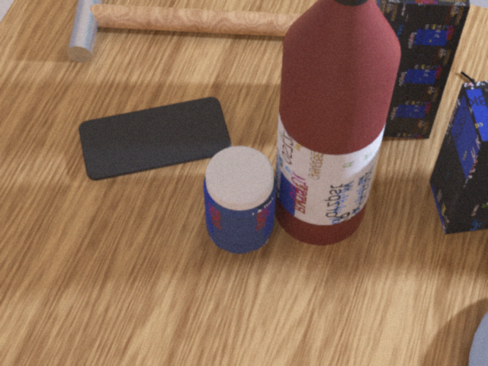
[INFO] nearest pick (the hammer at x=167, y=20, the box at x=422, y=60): The box
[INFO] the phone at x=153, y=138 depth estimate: 90.5 cm
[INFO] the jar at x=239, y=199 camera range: 76.7 cm
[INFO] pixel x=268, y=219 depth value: 81.2 cm
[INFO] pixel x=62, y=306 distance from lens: 82.0 cm
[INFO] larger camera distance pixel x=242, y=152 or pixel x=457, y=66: Pixel x=457, y=66
